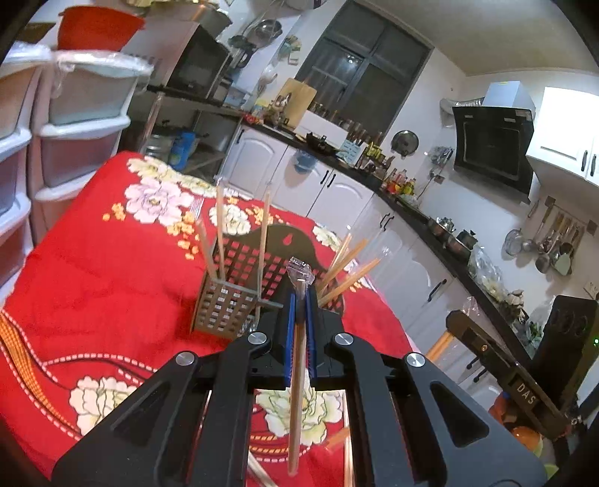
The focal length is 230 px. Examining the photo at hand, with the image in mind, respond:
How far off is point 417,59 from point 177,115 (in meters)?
2.599

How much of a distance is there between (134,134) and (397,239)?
146.3 centimetres

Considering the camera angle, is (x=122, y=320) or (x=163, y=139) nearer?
(x=122, y=320)

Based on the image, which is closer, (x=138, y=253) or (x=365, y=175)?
(x=138, y=253)

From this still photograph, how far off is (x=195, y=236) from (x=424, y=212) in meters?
2.062

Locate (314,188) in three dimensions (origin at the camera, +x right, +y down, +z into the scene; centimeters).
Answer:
(12.8, -41.5, 186.9)

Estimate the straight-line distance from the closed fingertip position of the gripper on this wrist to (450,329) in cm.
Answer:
12.4

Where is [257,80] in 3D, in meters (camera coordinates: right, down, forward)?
(-0.366, -1.395, 1.661)

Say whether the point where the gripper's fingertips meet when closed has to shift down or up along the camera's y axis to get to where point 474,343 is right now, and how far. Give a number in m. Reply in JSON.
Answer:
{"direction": "down", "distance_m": 0.044}

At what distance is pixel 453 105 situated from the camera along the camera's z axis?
176.9cm

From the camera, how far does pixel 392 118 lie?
2.121 meters

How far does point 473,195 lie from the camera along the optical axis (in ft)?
4.652

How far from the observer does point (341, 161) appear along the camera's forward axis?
194.1 centimetres

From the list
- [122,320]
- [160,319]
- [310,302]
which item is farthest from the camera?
[160,319]

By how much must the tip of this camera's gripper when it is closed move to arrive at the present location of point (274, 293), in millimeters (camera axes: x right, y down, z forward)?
(-35, 45, 204)

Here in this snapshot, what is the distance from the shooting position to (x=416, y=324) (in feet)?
2.946

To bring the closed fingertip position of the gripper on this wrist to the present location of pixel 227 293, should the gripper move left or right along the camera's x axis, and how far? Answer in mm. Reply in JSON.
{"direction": "left", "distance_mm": 77}

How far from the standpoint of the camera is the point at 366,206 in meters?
1.927

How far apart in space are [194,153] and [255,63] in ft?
3.476

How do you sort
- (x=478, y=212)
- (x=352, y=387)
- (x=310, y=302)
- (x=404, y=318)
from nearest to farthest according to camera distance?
(x=352, y=387), (x=310, y=302), (x=404, y=318), (x=478, y=212)

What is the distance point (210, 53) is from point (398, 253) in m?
1.404

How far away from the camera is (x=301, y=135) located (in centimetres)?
215.4

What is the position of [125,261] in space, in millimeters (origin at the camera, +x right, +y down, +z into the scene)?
(-265, 34, 281)

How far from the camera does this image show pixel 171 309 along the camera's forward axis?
0.885 ft

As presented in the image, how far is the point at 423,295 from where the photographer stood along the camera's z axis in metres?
0.945

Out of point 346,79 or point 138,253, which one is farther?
point 346,79

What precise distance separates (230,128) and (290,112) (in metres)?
0.713
